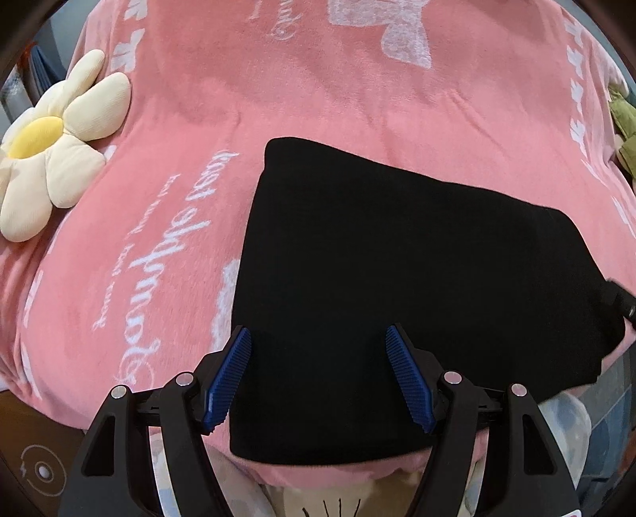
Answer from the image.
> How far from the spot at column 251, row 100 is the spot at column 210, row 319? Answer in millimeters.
Approx. 372 mm.
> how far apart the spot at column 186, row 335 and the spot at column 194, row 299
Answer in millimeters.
Approx. 29 mm.
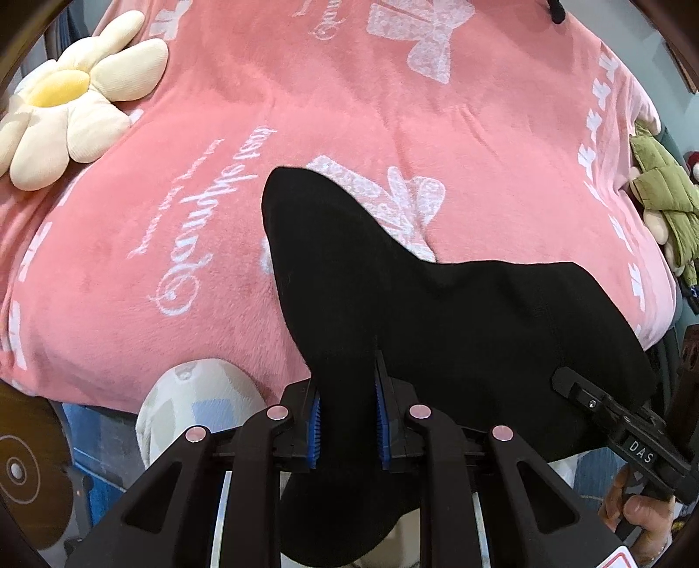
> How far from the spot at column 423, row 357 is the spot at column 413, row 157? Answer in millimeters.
Approx. 341 mm.
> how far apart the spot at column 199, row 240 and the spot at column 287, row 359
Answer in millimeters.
Approx. 140 mm.
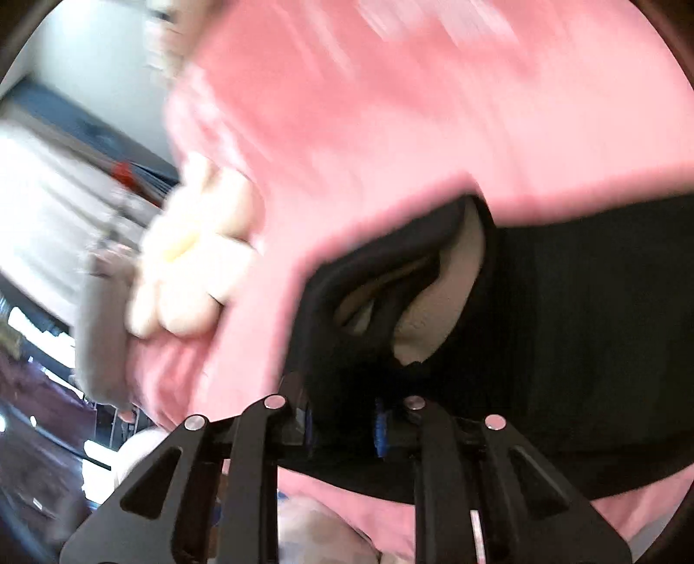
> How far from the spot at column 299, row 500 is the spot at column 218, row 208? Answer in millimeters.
Approx. 608 mm.
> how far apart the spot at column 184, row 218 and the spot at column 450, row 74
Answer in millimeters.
Approx. 709 mm.
